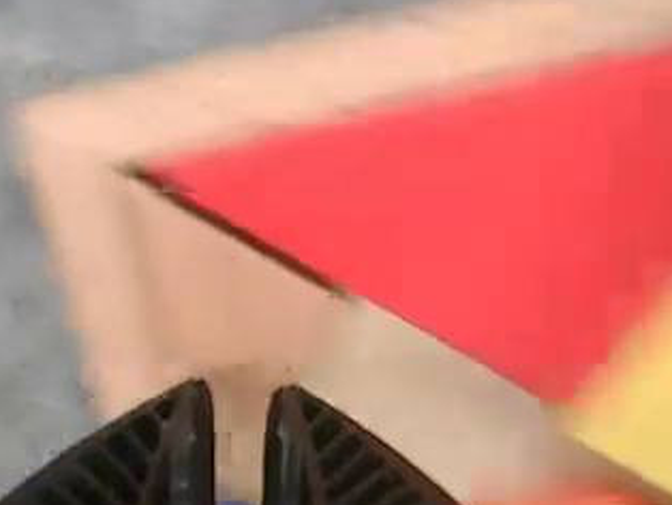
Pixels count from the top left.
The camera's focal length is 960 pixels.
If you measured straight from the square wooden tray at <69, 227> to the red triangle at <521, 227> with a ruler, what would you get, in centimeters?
~6.2 centimeters
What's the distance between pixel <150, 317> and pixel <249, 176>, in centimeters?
I'd say 2.5 centimeters.
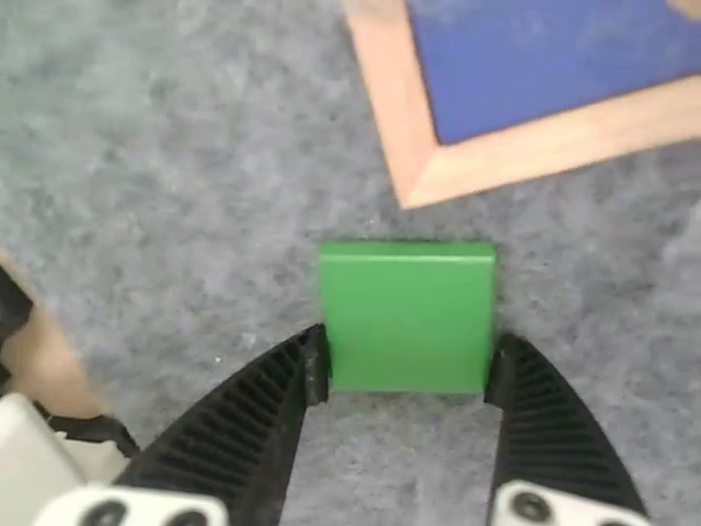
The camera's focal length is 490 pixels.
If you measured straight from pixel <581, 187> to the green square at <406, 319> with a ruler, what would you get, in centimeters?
~4.8 centimeters
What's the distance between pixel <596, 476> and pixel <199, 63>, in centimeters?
I'd say 10.3 centimeters.
